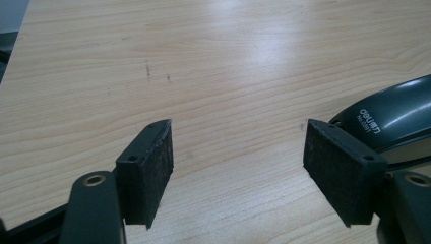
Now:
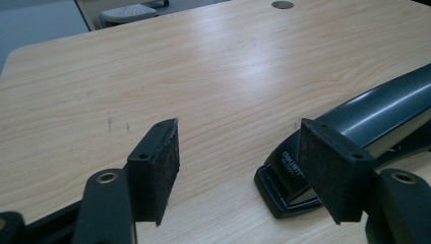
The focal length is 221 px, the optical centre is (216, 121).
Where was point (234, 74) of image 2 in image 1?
[280, 39]
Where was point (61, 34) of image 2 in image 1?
out of view
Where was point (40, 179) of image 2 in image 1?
[75, 118]
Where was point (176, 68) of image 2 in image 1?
[217, 25]
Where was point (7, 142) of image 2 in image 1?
[39, 77]
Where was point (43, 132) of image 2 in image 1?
[76, 72]
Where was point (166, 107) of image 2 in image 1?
[208, 62]
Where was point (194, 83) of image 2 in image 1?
[238, 43]
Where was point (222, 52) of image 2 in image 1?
[266, 15]
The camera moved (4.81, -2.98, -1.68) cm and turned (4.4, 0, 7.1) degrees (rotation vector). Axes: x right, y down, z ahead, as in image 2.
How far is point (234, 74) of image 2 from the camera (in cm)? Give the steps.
In image 1: (280, 39)
Lens distortion: small
Without the rotation = (280, 39) rotated by (-4.4, 0, -7.1) degrees = (269, 51)
Shift in x = 269 - 234 = 35 px
Pixels from centre = 269 - 216 = 53 px
Depth = (focal length * move right - pixels from centre * move ahead) / shift = (221 * 4.81 - 53 * (-1.68)) / 35 = (1063.01 - (-89.04)) / 35 = 1152.05 / 35 = 32.9 cm
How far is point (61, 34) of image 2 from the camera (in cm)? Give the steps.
In image 1: out of view, so can't triangulate
Estimated depth: about 116.6 cm
